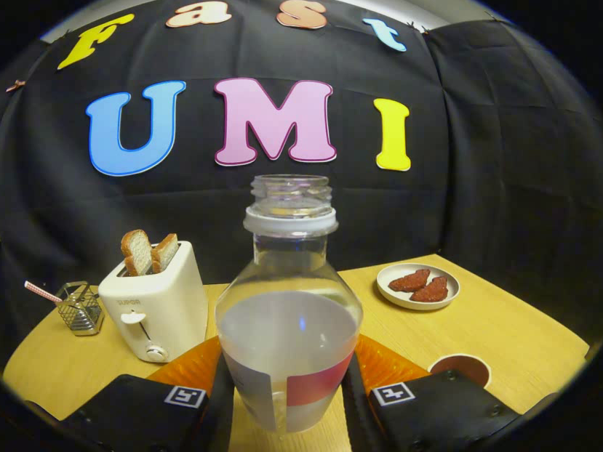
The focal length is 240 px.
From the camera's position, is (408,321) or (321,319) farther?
(408,321)

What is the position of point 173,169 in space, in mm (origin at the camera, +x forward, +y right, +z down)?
(535, -326, -170)

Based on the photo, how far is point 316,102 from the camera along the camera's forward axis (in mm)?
633

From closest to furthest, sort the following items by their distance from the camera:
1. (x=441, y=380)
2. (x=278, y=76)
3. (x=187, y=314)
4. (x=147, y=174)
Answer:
(x=441, y=380)
(x=187, y=314)
(x=147, y=174)
(x=278, y=76)

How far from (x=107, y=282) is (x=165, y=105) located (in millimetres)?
540

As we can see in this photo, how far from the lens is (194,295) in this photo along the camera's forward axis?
0.36 m

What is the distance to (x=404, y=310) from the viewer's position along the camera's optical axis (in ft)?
1.40

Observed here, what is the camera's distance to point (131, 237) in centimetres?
30.5

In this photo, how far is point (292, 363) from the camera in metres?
0.07

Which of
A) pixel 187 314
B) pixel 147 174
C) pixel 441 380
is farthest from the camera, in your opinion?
pixel 147 174

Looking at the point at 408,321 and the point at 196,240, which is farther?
the point at 196,240

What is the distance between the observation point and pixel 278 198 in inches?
3.14

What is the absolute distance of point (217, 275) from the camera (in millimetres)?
635

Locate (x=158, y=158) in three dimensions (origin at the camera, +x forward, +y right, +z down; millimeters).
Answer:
(513, -366, -207)

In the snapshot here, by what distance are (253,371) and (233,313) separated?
1.14 inches

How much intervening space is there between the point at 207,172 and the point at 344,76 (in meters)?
0.58

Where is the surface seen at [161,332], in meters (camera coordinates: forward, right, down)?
(0.245, -0.183, 0.160)

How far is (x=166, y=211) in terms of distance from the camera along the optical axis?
0.55 meters

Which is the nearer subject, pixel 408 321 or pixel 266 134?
pixel 408 321

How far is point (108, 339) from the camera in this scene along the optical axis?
0.28m

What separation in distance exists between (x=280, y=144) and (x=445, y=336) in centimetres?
64.7

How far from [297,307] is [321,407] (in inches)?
3.27

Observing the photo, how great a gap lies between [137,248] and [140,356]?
201 mm
